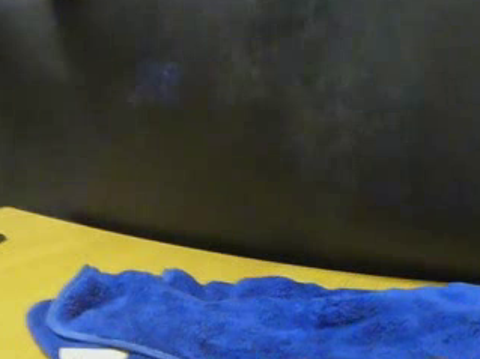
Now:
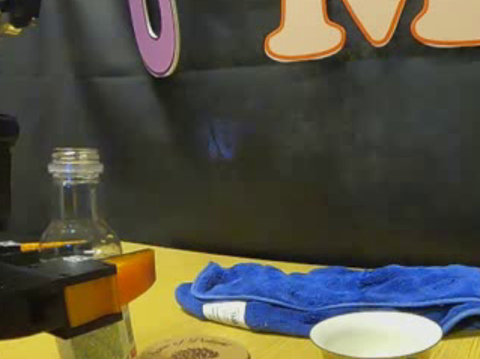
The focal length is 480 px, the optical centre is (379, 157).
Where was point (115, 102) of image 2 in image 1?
[8, 30]
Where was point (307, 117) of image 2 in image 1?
[247, 49]
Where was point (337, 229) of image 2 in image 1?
[284, 213]
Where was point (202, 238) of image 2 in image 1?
[107, 213]
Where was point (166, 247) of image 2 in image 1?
[65, 222]
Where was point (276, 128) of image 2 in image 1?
[205, 67]
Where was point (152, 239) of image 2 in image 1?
[50, 212]
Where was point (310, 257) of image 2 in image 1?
[245, 249]
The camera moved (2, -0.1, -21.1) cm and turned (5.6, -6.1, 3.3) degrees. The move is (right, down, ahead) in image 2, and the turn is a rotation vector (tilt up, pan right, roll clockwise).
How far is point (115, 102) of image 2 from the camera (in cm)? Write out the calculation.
In image 1: (8, 30)
Lens distortion: too large to triangulate
Depth by eye ≈ 80.2 cm
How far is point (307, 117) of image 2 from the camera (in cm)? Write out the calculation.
In image 1: (247, 49)
Lens distortion: too large to triangulate
Depth by eye ≈ 69.0 cm
